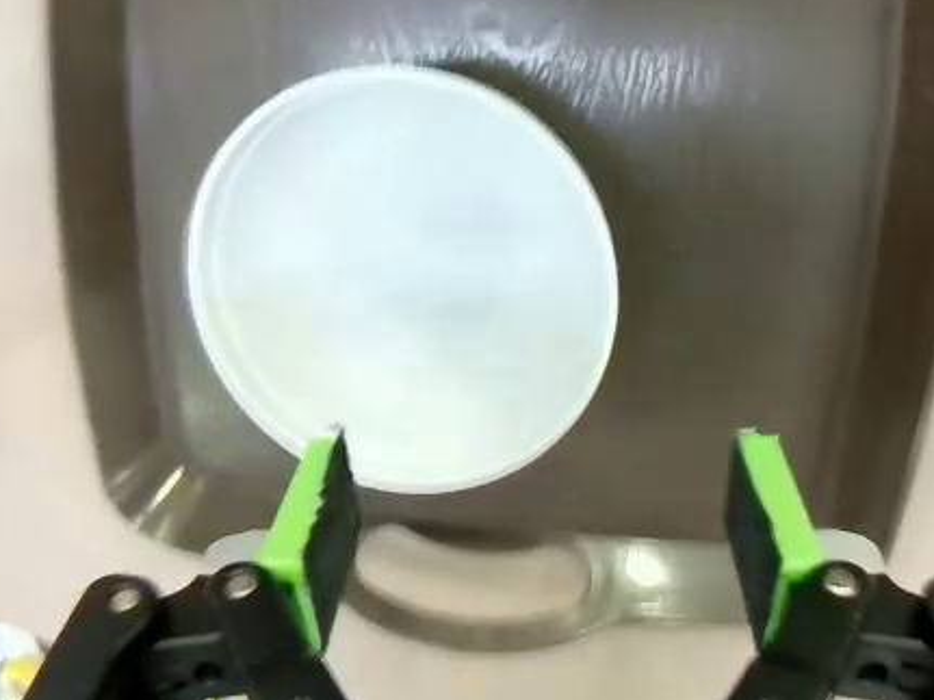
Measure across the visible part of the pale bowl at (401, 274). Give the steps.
Real span ≈ 11.4 cm
Edges: (199, 183), (604, 367)
Apparent span = sqrt((604 - 199)^2 + (367 - 183)^2) = 445 px
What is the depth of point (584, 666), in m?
0.292
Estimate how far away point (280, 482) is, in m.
0.280
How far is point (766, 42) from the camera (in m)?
0.218
